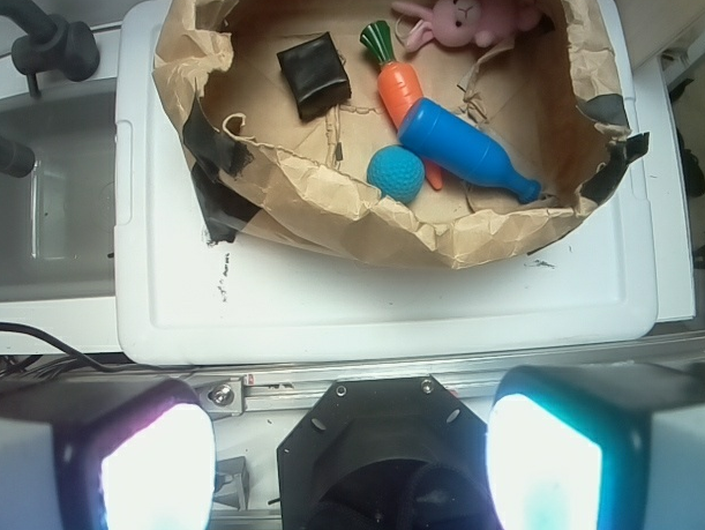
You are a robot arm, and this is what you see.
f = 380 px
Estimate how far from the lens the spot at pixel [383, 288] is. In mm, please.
290mm
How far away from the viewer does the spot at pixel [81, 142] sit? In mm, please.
297mm
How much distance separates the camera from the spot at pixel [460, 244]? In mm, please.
194mm
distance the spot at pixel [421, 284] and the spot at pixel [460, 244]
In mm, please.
100mm
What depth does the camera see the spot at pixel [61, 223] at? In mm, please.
295mm
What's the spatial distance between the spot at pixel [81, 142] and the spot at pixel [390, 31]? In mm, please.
267mm
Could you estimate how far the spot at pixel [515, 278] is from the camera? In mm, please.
293mm
